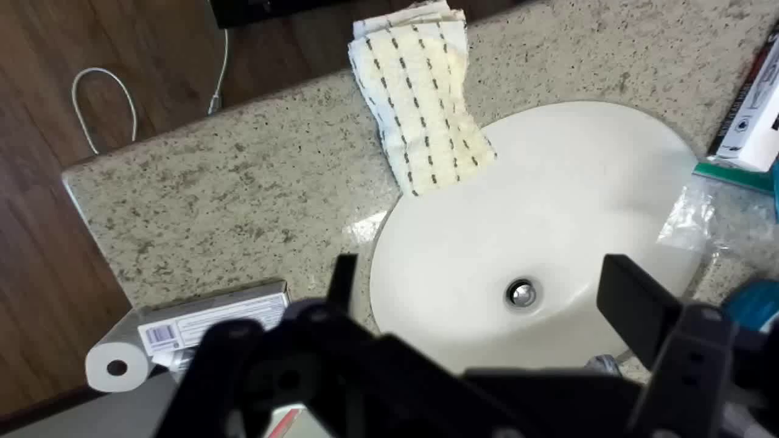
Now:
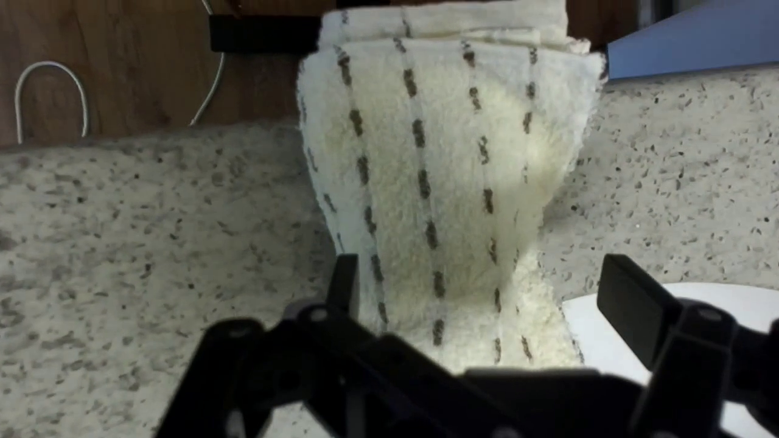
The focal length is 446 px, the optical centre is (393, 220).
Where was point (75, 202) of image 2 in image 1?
[265, 124]
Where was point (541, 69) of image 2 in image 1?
[443, 28]
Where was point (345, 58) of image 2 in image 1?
[368, 40]
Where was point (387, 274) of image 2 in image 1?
[402, 121]
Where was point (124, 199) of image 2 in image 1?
[284, 119]
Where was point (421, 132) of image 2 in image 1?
[403, 62]
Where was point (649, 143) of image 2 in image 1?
[508, 43]
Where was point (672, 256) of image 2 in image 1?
[530, 94]
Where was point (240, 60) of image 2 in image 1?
[241, 32]
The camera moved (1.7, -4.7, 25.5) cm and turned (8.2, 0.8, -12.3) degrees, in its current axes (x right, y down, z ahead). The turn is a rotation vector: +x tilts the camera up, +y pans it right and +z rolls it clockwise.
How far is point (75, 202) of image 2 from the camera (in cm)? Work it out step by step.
Same point in image 1: (265, 124)
Lens distortion: small
Corrected for the turn = (265, 124) rotated by (-8.2, -0.8, 12.3) degrees = (278, 164)
Shift in x = 278 − 75 = 203 px
Pixels from centre = 278 − 393 = -115 px
Depth = (focal length × move right − pixels from centre × move ahead) / shift = (446 × 1.7 − (-115) × 25.5) / 203 = (758.2 − (-2932.5)) / 203 = 3690.7 / 203 = 18.2 cm
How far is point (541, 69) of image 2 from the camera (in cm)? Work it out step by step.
Same point in image 1: (443, 28)
Lens distortion: small
Corrected for the turn = (443, 28) rotated by (-8.2, -0.8, 12.3) degrees = (466, 113)
Shift in x = 466 − 541 = -75 px
Pixels from centre = 466 − 393 = 73 px
Depth = (focal length × move right − pixels from centre × move ahead) / shift = (446 × 1.7 − 73 × 25.5) / (-75) = (758.2 − 1861.5) / (-75) = -1103.3 / (-75) = 14.7 cm
